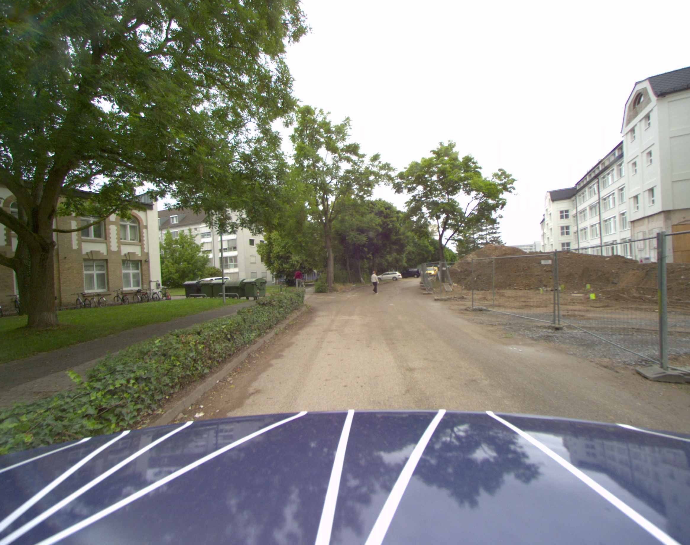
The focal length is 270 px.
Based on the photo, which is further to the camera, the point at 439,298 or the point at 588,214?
the point at 588,214

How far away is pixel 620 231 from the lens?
4111 centimetres

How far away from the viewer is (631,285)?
12.4 m

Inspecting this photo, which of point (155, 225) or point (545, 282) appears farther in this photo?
point (155, 225)

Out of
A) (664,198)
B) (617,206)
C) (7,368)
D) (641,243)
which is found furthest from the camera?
(617,206)

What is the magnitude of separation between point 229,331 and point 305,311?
23.9 feet

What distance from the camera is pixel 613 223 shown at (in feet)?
143

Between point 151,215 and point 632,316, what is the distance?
28.7 metres

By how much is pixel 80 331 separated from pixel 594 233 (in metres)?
72.0

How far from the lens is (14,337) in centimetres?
719

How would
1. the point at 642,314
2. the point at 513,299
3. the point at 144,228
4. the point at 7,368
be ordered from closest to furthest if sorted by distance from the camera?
the point at 7,368
the point at 642,314
the point at 513,299
the point at 144,228

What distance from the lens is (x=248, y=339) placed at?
5.72 meters

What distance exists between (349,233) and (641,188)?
32578mm

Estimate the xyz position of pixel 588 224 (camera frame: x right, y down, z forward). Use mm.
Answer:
(49945, -9783, 53901)

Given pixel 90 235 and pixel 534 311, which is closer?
pixel 534 311

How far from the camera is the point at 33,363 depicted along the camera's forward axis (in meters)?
5.48

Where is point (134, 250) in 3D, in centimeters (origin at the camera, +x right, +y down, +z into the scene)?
(-1600, -166, 2089)

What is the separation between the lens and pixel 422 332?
24.7 feet

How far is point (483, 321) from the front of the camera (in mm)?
8890

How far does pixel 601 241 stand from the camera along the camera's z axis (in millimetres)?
48528

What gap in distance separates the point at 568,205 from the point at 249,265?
74178 mm

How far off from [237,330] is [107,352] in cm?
336

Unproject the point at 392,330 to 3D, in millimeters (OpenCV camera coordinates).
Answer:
(1409, 1731, 7897)
